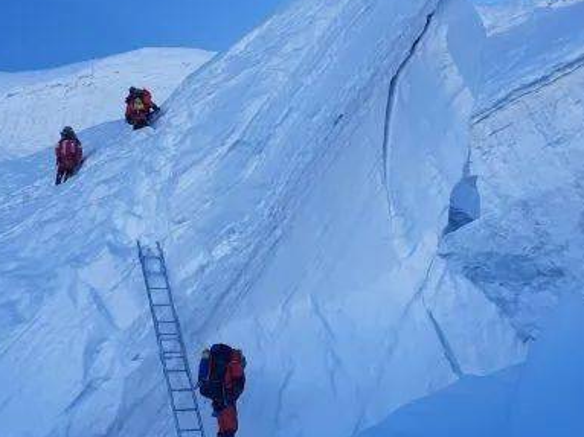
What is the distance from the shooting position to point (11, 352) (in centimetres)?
675

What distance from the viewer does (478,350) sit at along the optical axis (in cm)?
839

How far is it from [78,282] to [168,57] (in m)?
26.9

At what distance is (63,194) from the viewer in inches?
376

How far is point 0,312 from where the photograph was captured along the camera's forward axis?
727cm

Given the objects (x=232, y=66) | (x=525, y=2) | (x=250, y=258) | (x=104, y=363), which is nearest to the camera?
(x=104, y=363)

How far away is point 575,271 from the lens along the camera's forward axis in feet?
27.2

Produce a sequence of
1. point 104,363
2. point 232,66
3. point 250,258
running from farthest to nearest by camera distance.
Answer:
1. point 232,66
2. point 250,258
3. point 104,363

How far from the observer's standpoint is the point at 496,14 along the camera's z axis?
2622 cm

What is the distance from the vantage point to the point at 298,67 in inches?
361

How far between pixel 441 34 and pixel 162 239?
19.8 ft

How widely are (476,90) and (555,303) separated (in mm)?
3723

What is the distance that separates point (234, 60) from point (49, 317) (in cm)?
519

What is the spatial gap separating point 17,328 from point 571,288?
5993 millimetres

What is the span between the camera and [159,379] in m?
7.09

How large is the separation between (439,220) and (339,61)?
2446mm

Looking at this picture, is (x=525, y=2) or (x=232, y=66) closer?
(x=232, y=66)

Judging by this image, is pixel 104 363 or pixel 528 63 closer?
pixel 104 363

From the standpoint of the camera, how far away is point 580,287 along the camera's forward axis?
825 centimetres

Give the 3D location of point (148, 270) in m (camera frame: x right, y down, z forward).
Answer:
(-1.51, 0.55, 7.44)

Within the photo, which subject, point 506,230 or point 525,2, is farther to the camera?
point 525,2

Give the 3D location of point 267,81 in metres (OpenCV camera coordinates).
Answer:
(-0.32, -1.76, 9.08)

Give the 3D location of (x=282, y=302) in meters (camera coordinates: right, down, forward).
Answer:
(-0.12, 0.97, 8.34)
